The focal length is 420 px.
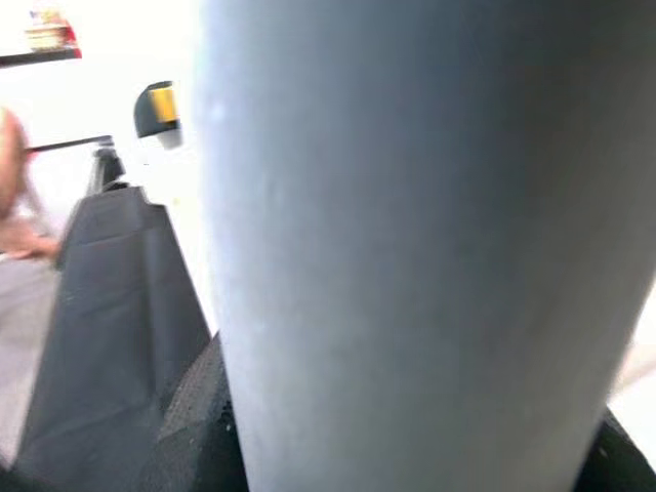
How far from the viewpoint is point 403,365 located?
0.050 metres

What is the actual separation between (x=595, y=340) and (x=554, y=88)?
0.033 metres

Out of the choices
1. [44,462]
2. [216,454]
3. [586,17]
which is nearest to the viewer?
[586,17]

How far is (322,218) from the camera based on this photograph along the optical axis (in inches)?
1.79

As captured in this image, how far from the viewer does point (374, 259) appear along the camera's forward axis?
0.046 metres

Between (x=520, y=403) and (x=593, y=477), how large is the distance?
23mm

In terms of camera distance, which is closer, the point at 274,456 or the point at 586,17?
the point at 586,17

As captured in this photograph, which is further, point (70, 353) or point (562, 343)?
point (70, 353)

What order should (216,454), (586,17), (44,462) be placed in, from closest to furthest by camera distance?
(586,17) < (216,454) < (44,462)

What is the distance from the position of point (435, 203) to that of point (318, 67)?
1.8 centimetres

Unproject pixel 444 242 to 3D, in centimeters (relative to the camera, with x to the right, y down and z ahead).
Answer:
(1.2, 0.0, 4.4)

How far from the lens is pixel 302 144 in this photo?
0.141 ft

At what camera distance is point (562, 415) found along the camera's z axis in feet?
0.187

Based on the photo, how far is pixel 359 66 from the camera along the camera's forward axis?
0.039m

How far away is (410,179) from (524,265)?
16 millimetres

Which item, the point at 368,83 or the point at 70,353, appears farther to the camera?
the point at 70,353

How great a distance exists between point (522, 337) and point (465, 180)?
0.068 ft

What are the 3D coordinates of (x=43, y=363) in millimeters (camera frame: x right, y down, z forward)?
(-243, 102, 347)

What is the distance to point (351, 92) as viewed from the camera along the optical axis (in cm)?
4.0

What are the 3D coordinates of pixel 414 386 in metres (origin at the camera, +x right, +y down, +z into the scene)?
(0.010, 0.018, 0.051)

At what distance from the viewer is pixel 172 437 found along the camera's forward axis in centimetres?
6.3

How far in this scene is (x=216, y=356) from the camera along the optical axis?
7.3cm
